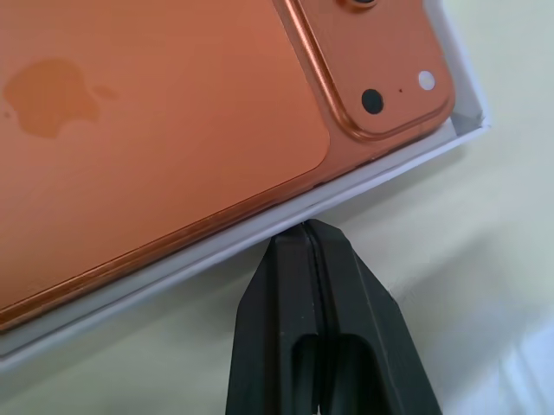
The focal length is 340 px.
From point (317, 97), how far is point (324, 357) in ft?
0.196

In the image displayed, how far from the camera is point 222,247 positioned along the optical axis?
79mm

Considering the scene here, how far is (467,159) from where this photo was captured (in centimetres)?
12.3

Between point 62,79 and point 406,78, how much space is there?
8.4 centimetres

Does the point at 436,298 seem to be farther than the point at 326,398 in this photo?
Yes

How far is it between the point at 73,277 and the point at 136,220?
0.055ft

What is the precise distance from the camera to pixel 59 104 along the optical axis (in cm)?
7.0

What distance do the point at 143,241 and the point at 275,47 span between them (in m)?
0.054

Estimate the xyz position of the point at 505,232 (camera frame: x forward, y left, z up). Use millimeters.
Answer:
(125, -86, -9)

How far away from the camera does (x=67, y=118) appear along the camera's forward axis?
7.1 centimetres

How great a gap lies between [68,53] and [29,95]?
12 mm

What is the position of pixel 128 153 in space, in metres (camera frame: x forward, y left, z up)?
(0.073, 0.031, 0.012)

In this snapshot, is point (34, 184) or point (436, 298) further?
point (436, 298)

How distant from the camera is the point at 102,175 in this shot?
0.234 feet

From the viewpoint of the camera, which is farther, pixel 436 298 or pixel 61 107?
pixel 436 298

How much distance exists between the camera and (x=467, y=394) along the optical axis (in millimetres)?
109

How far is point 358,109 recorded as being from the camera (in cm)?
8.6

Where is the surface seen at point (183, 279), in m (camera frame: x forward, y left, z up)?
(0.076, 0.020, -0.016)

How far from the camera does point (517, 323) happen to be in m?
0.120

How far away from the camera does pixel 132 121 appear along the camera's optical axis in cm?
7.4

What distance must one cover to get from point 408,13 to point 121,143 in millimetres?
84
